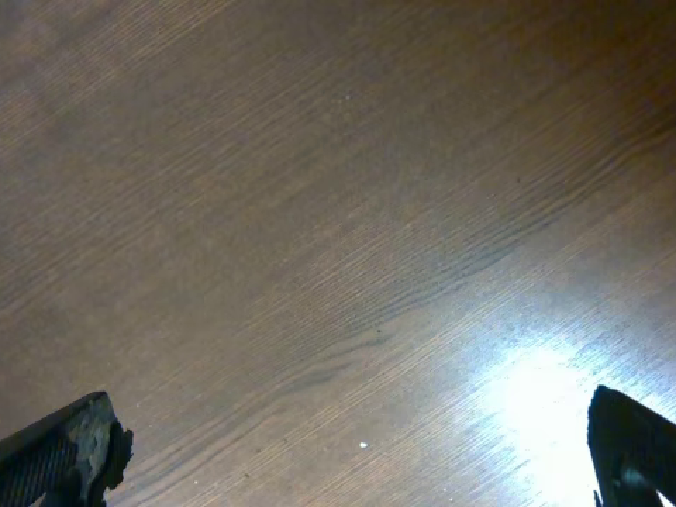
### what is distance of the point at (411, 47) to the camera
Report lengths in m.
0.349

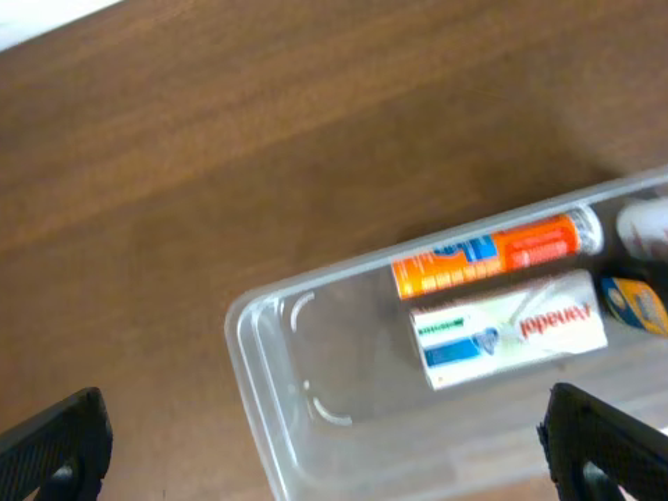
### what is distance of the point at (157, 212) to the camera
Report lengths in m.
0.351

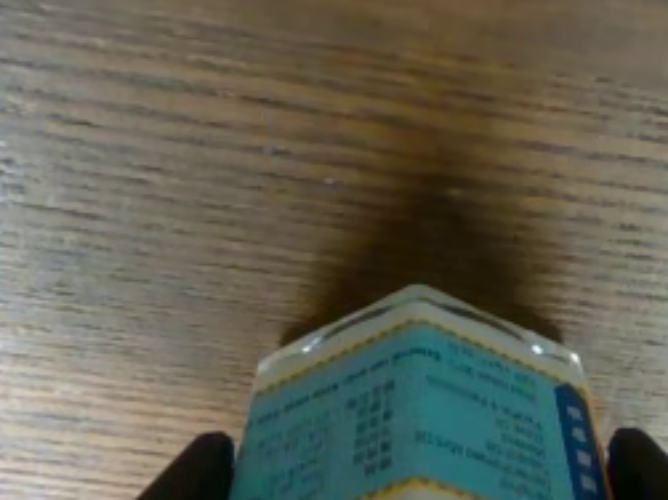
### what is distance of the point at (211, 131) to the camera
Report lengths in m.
0.096

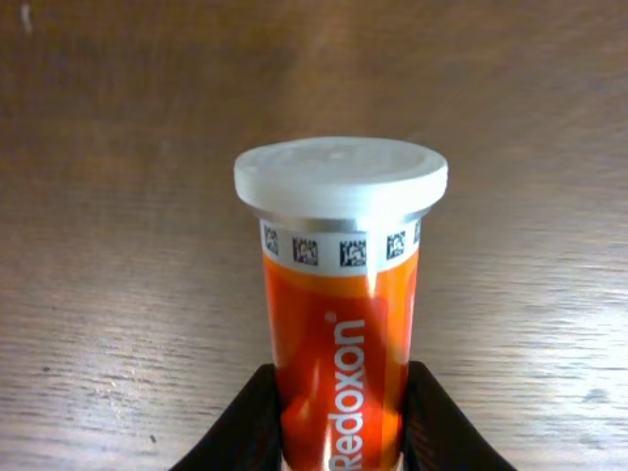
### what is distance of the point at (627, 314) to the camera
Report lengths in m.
0.123

